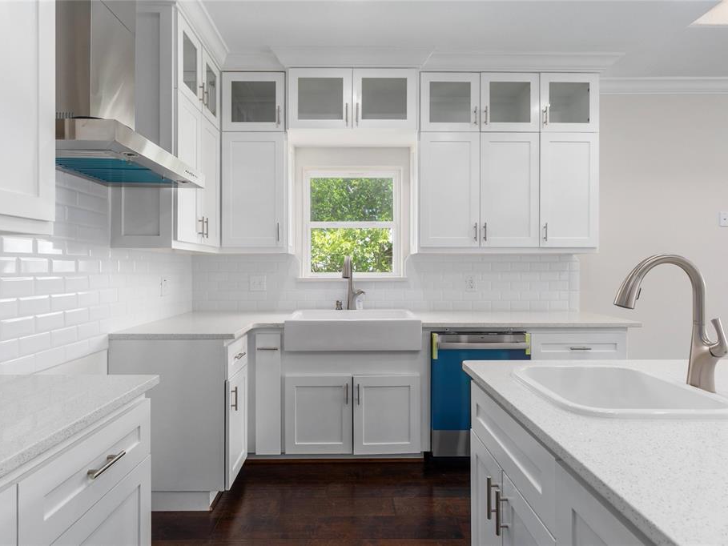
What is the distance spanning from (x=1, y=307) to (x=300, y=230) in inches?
81.3

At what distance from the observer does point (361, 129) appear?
2.78 meters

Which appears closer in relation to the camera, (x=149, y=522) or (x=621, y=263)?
(x=149, y=522)

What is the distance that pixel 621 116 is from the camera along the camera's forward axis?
128 inches

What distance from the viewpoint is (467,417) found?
8.43ft

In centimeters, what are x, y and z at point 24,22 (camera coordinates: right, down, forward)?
(-81, -60, 102)

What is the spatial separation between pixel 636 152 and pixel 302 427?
3.05 m

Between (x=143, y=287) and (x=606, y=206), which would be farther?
(x=606, y=206)

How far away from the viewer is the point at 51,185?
1125 mm

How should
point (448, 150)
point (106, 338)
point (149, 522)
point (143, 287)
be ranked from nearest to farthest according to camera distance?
point (149, 522) → point (106, 338) → point (143, 287) → point (448, 150)

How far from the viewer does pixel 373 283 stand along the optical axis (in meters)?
3.20

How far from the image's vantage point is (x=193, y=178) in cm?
184

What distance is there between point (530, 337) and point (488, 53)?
1.79m

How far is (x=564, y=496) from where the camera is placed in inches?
32.0

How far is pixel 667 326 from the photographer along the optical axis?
129 inches

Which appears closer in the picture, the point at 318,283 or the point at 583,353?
the point at 583,353

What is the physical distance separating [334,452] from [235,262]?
1472mm

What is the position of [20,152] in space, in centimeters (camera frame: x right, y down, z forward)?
(-81, -29, 101)

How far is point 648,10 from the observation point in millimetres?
2354

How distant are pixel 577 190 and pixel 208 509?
2856 millimetres

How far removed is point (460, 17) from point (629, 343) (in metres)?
2.56

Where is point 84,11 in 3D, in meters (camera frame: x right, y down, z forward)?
(-0.97, -0.90, 1.49)

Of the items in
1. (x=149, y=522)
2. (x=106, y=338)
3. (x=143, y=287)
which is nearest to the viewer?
(x=149, y=522)
